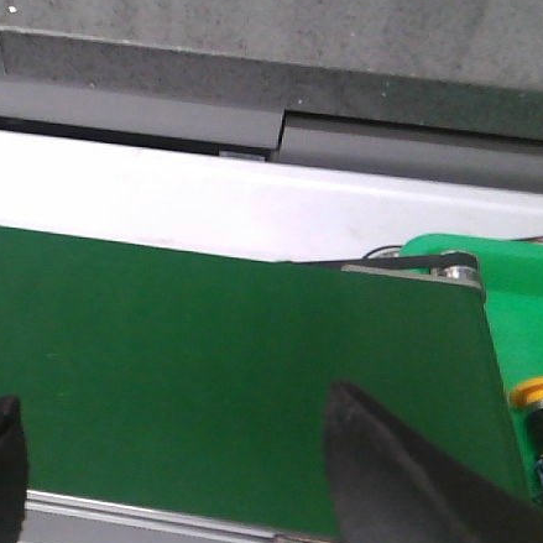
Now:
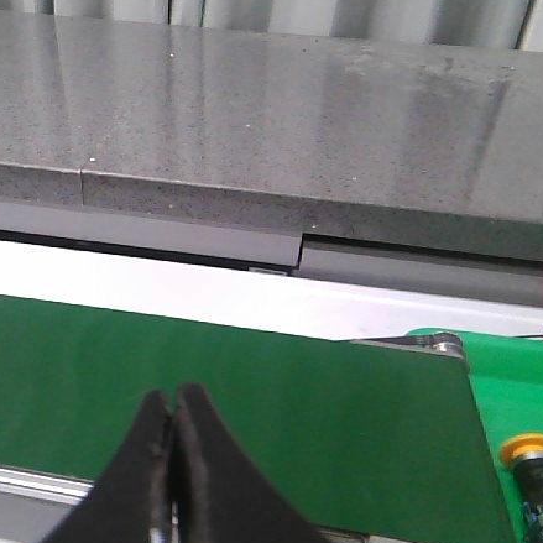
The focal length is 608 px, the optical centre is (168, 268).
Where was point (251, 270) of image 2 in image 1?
[222, 155]
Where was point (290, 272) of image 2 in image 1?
[268, 157]
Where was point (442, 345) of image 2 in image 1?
[454, 270]
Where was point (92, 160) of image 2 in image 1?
[12, 10]
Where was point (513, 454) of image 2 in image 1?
[529, 398]
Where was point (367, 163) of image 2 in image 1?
[370, 12]
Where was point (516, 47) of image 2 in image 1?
out of view
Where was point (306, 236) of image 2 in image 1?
[289, 114]
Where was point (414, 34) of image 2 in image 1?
out of view
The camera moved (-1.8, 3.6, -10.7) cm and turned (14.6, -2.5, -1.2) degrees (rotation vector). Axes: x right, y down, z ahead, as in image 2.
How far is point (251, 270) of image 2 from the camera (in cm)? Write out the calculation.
In image 1: (222, 155)
Lens distortion: small
Without the rotation = (222, 155) rotated by (-14.6, 2.5, 1.2) degrees = (249, 313)
Shift in y = 313 − 270 = 43 px
Pixels from centre = 313 − 268 = 45 px
Depth = (focal length × move down − pixels from centre × move ahead) ÷ shift = (608 × 3.6 − 45 × (-10.7)) ÷ 43 = (2188.8 − (-481.5)) ÷ 43 = 2670.3 ÷ 43 = 62.1 cm
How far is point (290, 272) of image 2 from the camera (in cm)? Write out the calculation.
In image 1: (268, 157)
Lens distortion: small
Without the rotation = (268, 157) rotated by (-14.6, 2.5, 1.2) degrees = (295, 315)
Shift in y = 315 − 272 = 43 px
Pixels from centre = 315 − 268 = 47 px
Depth = (focal length × move down − pixels from centre × move ahead) ÷ shift = (608 × 3.6 − 47 × (-10.7)) ÷ 43 = (2188.8 − (-502.9)) ÷ 43 = 2691.7 ÷ 43 = 62.6 cm
